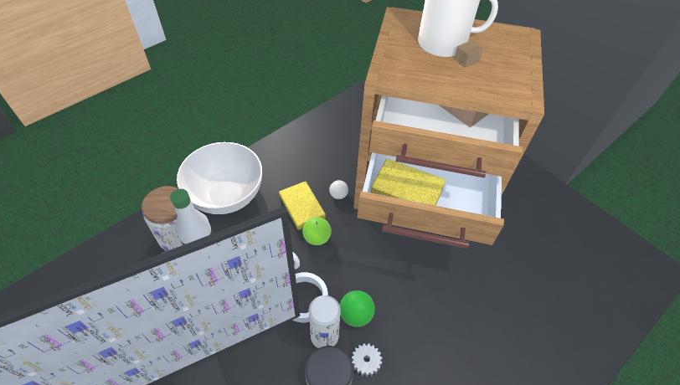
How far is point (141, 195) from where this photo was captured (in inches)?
73.17

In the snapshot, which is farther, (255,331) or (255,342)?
(255,342)

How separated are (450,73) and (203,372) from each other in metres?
0.676

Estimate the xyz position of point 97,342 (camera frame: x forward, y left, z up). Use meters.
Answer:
(0.557, 0.291, -0.181)

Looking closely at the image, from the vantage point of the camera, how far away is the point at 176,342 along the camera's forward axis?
2.146ft

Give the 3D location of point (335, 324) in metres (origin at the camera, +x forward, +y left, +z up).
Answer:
(0.773, 0.007, -0.220)

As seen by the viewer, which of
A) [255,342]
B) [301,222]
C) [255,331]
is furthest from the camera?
[301,222]

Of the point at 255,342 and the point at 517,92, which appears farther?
the point at 255,342

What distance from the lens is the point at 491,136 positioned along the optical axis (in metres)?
0.812

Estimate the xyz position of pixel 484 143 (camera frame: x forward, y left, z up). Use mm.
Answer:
(715, -222, 75)

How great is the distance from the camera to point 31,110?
6.662 feet

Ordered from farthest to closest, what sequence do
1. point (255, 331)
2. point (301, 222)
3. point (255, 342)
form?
point (301, 222)
point (255, 342)
point (255, 331)

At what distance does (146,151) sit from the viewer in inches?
78.54

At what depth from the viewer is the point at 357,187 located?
985mm

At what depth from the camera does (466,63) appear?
78.2cm

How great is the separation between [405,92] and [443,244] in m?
0.389

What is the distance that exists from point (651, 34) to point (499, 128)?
89.9 cm

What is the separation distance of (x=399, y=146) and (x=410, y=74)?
0.124 m

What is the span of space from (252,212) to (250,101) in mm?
1263

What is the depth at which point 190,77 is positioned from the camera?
227.8 centimetres

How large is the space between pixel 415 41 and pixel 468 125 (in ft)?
0.582

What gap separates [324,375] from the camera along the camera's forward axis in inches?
31.65
